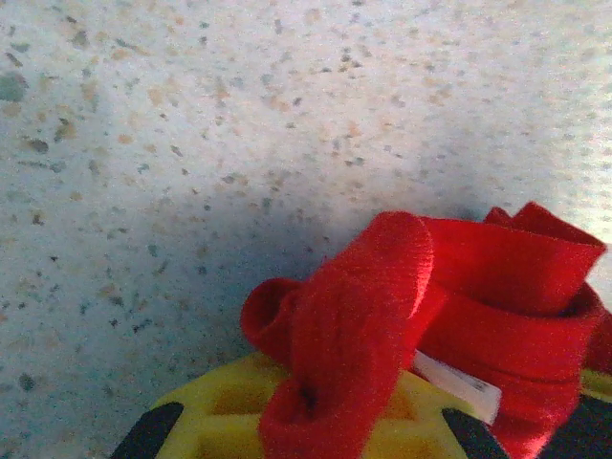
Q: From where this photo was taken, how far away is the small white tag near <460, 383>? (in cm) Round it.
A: It's roughly 10 centimeters from the lens.
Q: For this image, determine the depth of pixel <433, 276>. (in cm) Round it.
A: Close to 11 centimeters.
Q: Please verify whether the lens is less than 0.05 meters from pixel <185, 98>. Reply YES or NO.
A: NO
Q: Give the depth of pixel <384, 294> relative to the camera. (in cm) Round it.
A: Around 7 centimeters.
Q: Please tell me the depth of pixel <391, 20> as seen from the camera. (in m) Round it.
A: About 0.11 meters from the camera.
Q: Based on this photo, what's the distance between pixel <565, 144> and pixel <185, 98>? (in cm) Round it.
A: Roughly 20 centimeters in a straight line.
